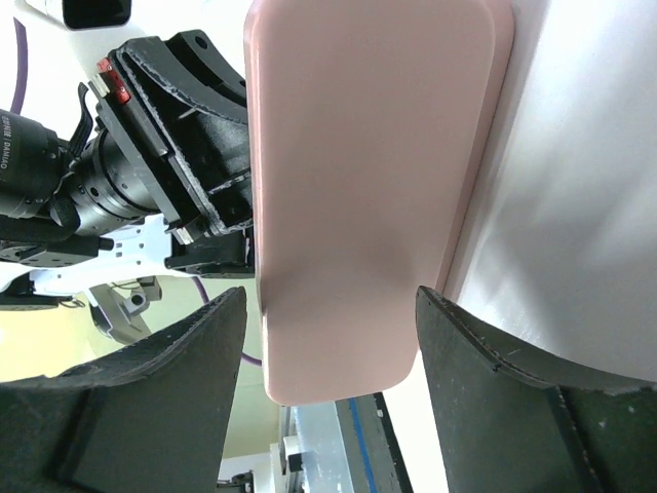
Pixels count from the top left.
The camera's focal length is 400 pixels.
Input: How much distance separates the camera from the surface at 531,91 (cm)?
Output: 11.8 cm.
Input: the depth at the surface at 449,138 (cm)?
Output: 12.5 cm.
Input: Taking the surface at 503,361 as the closer one, how much farther is the surface at 229,370 (cm)?
Output: 4.5 cm.
Input: From the surface at 177,433, how far is the surface at 449,138 (cm)?
Output: 10.9 cm.
Input: Which is closer to the camera if you compare the surface at 317,453 and the surface at 573,315?
Output: The surface at 573,315.
Input: How far away does the surface at 177,433 sit from the point where this was shot (cm)?
Output: 8.4 cm.
